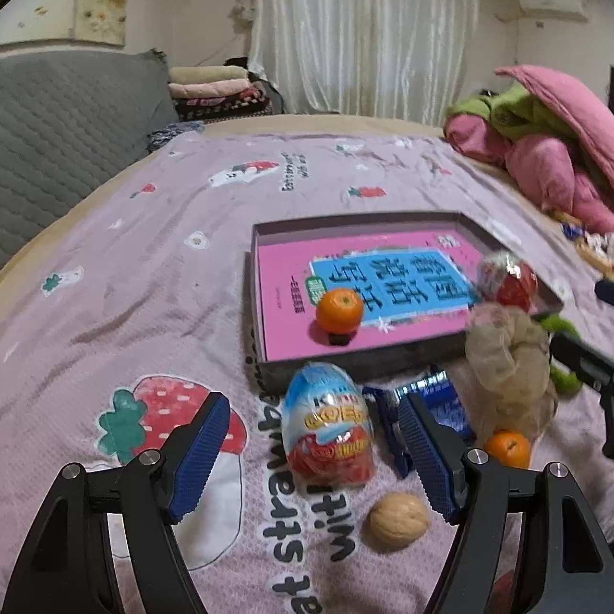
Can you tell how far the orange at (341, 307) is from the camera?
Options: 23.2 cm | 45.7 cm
23.2 cm
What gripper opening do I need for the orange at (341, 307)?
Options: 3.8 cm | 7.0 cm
3.8 cm
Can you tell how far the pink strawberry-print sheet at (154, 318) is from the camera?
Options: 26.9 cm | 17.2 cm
26.9 cm
